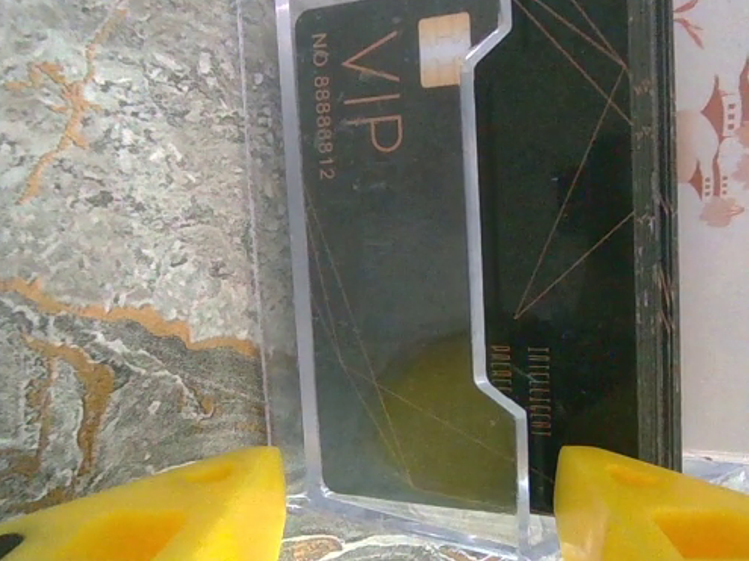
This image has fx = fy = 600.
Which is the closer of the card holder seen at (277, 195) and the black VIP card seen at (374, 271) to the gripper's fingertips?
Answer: The black VIP card
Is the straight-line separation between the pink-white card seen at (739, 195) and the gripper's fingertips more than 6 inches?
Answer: Nope
